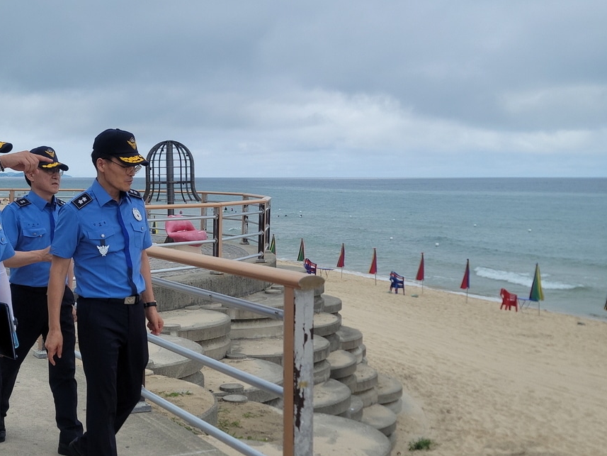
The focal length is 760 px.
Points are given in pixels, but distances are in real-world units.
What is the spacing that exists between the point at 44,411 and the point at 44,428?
35 centimetres

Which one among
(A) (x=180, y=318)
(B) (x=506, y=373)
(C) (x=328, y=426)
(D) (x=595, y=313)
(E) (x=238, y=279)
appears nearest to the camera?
(C) (x=328, y=426)

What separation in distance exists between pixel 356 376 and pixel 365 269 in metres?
31.4

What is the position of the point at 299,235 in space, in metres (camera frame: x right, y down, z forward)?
(-0.39, 0.67, 63.35)

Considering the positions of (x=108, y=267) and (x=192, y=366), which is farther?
(x=192, y=366)

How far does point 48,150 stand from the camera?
3.92 metres

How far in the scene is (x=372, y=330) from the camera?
18.7 metres

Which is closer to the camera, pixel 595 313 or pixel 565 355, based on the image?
pixel 565 355

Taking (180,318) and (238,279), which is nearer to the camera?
(180,318)

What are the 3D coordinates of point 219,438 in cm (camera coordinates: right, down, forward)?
(-44, 109, 387)

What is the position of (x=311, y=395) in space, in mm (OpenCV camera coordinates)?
(33, 733, 3308)

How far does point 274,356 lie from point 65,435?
4.88 metres

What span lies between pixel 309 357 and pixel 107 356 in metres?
0.87

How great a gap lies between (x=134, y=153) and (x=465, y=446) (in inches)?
285

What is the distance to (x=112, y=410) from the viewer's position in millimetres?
3233

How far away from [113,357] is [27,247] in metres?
1.26

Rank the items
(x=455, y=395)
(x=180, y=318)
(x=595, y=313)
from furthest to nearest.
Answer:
(x=595, y=313), (x=455, y=395), (x=180, y=318)

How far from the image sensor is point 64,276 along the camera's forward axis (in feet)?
10.9

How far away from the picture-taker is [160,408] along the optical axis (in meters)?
4.99

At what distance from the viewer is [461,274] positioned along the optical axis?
3902 centimetres

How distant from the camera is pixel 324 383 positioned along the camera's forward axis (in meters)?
8.44

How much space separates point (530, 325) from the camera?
2194cm

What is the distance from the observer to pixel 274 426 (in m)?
5.95
